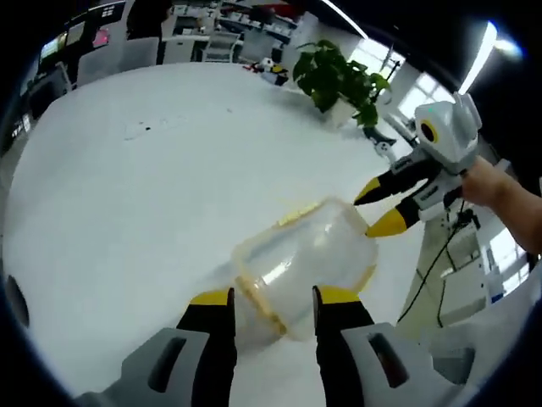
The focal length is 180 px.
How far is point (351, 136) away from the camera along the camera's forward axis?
0.619 metres

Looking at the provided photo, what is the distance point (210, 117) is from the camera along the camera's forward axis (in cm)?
36.5

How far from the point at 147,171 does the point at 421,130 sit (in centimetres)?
38.4

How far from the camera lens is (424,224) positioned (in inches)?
18.88

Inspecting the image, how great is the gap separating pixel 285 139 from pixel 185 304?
0.388 meters

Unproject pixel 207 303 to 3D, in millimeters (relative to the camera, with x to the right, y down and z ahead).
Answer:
(-37, 53, 82)

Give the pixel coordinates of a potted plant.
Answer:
(339, 76)

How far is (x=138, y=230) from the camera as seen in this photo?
0.588ft

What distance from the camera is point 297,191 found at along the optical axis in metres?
0.322

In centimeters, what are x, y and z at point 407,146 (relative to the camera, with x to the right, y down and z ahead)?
(109.3, -47.9, 113.3)

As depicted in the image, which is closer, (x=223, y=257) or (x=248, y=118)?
(x=223, y=257)

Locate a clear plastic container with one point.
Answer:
[301, 259]

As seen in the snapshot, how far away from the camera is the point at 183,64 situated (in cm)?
57.4

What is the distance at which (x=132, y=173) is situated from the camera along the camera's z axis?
216 millimetres

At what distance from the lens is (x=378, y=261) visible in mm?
295

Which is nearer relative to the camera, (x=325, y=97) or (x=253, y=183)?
(x=253, y=183)

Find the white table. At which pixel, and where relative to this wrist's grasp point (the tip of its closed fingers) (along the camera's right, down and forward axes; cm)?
(127, 186), offset (-21.9, -7.6, 7.7)

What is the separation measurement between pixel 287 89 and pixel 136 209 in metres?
0.771

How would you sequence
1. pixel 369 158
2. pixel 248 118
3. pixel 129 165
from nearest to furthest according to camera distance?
pixel 129 165 < pixel 248 118 < pixel 369 158

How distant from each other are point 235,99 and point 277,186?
0.340m
